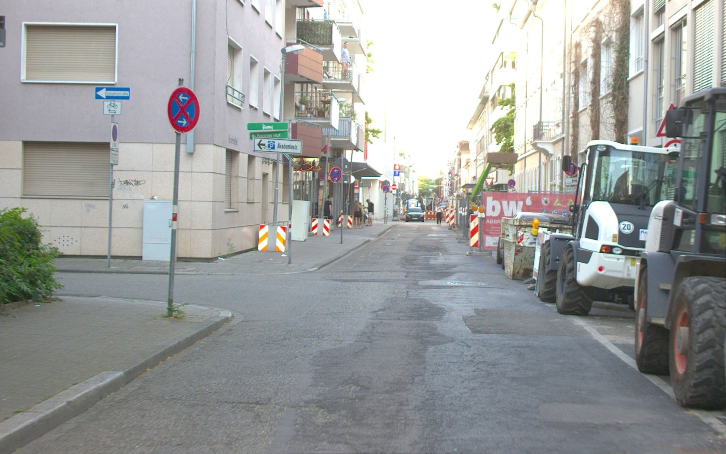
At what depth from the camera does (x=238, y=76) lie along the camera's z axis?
3229cm

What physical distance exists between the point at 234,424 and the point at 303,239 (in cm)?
2992

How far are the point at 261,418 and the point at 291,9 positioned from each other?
36.1m

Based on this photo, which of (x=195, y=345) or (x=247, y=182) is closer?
(x=195, y=345)

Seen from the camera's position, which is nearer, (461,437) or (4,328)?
(461,437)

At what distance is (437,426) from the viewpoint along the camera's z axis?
845 centimetres

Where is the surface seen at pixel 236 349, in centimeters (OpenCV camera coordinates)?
(-123, 125, 1288)

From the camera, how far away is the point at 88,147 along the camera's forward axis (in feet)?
102

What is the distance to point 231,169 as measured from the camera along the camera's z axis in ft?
104

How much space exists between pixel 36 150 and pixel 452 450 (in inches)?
986

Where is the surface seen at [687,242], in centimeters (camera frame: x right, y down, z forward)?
(297, 18, 1178)

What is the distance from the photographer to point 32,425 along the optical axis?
8.48 meters

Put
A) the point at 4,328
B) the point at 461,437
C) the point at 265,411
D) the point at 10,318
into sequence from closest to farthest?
the point at 461,437, the point at 265,411, the point at 4,328, the point at 10,318

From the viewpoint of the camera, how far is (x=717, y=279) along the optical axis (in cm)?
984

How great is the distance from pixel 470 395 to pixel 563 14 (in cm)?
6153

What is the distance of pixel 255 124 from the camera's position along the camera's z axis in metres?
35.6

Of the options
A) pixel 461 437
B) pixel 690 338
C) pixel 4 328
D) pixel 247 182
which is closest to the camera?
pixel 461 437

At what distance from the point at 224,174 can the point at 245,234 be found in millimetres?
7945

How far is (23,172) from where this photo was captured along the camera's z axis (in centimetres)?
3093

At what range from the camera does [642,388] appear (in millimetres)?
10588

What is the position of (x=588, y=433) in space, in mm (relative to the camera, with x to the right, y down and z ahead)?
(1489, 1364, 8455)

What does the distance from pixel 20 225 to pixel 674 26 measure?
24.1m
